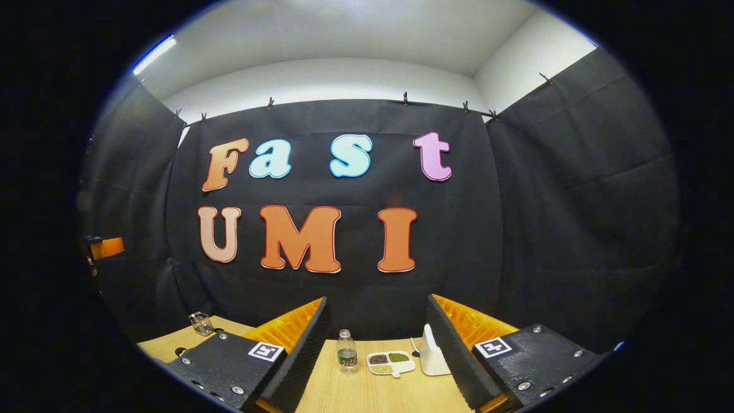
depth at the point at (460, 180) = 34.3 inches.
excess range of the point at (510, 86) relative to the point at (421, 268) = 9.1 inches.
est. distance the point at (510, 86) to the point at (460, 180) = 47.5 inches.
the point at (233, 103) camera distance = 43.8 inches.
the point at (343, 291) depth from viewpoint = 30.0 inches.
